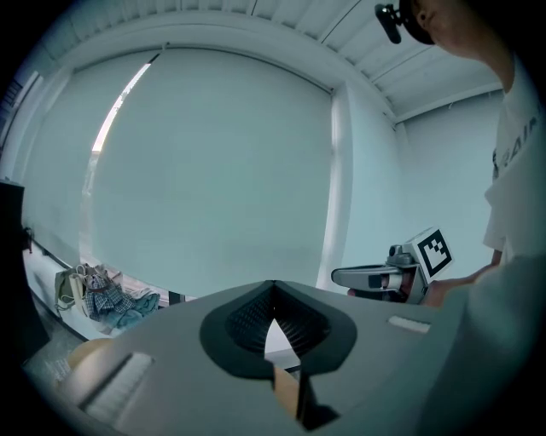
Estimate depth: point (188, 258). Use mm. 614 millimeters
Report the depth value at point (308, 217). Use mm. 816 millimeters
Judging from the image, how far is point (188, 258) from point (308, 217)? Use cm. 75.6 centimeters
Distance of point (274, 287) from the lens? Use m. 0.101 meters
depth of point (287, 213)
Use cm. 77.7 centimeters
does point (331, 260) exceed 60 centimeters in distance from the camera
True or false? true
